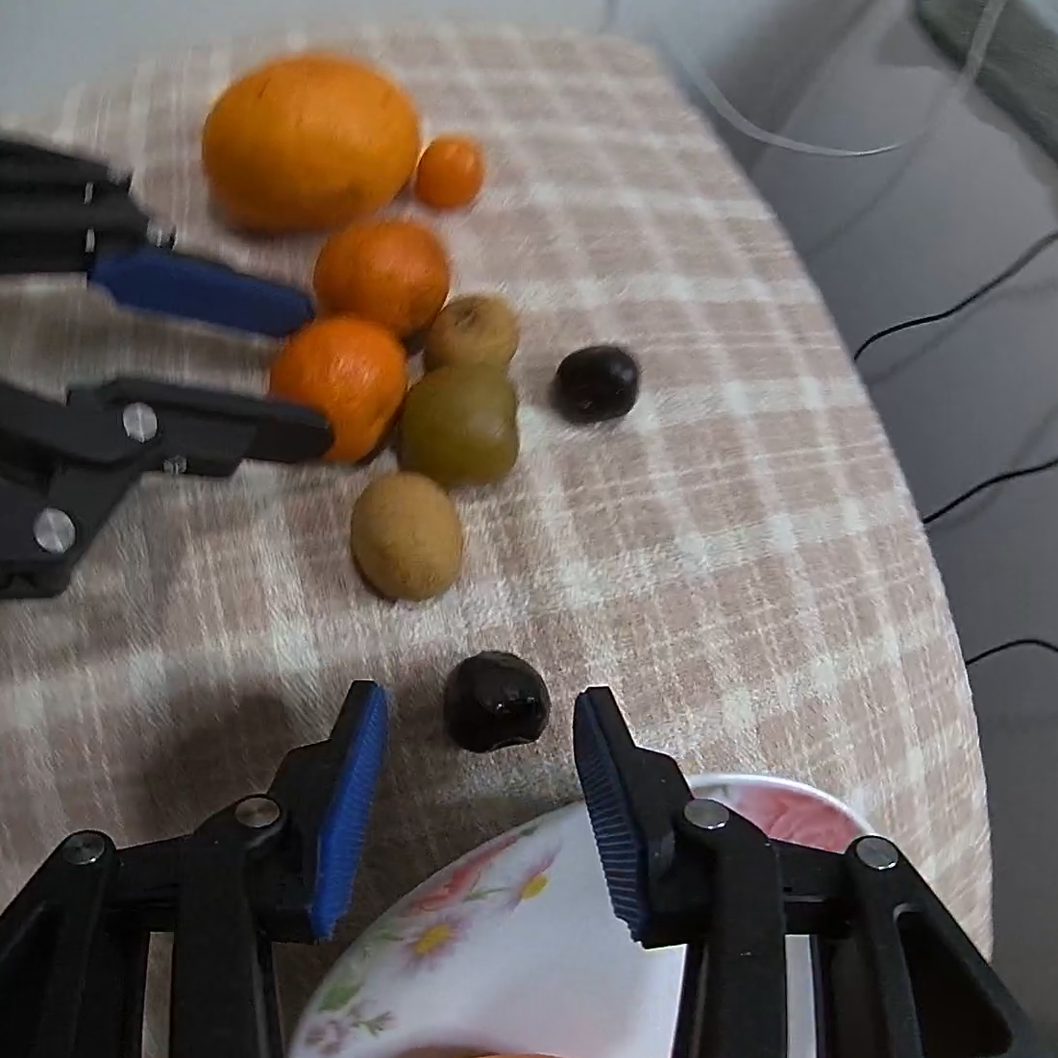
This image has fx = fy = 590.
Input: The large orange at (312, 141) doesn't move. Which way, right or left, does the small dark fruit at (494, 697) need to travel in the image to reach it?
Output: left
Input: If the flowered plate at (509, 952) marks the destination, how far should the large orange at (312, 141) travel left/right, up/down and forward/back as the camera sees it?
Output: right by 55 millimeters, then down by 217 millimeters, then back by 12 millimeters
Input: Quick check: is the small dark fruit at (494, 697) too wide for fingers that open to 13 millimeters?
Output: yes
